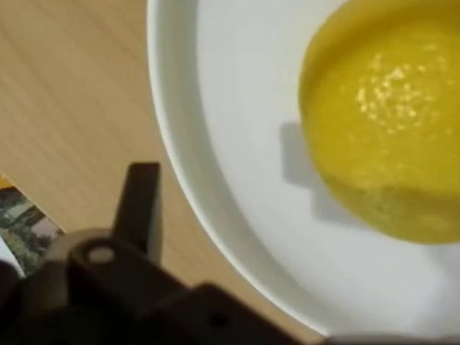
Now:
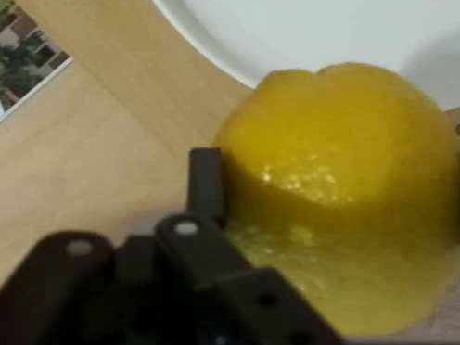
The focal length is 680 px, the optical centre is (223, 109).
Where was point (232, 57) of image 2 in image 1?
[310, 294]
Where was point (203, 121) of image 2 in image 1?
hidden
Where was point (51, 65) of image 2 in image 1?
hidden
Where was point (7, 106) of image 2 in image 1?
hidden
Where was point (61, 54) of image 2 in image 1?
hidden
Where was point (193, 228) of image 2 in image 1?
on the gripper
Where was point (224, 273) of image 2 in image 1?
on the gripper
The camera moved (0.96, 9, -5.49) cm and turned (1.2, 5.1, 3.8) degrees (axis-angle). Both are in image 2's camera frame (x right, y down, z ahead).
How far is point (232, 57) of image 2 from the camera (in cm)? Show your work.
Match in image 1: (310, 294)
Lens distortion: small
Corrected for the turn = (310, 294) rotated by (-1.2, -5.1, -3.8) degrees = (262, 304)
Parallax in y = 304 - 57 = 247 px
Pixels from centre = 304 - 109 = 195 px
Depth = (focal length · move down - pixels from centre · move ahead) / parallax = (680 · 9 - 195 · (-5.49)) / 247 = (6120 - (-1070.55)) / 247 = 7190.55 / 247 = 29.1 cm
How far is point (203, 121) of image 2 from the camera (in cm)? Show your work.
Match in image 1: hidden, so can't triangulate
Depth ≈ 31.8 cm
